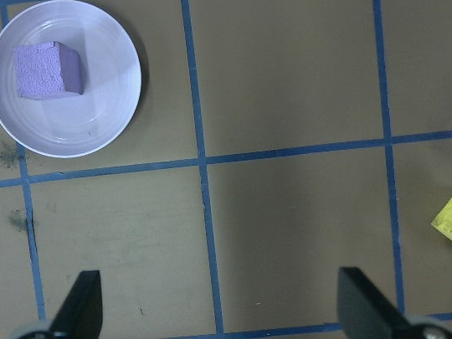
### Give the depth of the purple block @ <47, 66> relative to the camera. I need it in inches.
About 17.6 inches.

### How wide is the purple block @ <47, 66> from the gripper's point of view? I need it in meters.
It's about 0.077 meters across.

